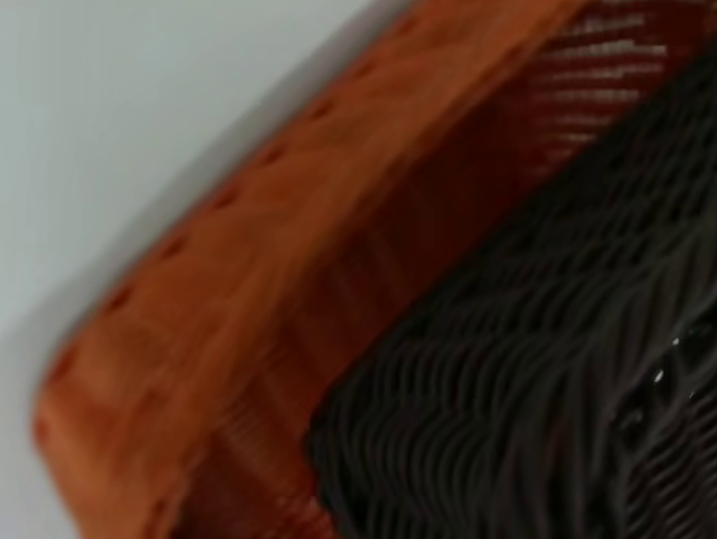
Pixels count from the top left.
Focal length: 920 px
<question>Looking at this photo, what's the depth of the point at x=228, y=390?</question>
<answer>about 21.8cm</answer>
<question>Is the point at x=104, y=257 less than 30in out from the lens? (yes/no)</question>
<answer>yes</answer>
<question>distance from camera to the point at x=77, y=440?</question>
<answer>about 24.5cm</answer>
